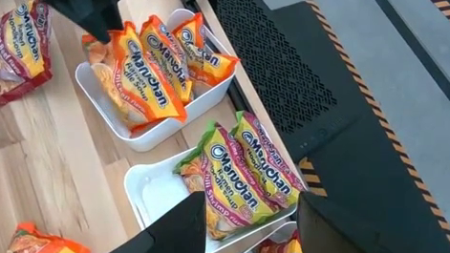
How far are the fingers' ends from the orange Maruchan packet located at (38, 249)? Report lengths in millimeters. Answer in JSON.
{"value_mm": 382}
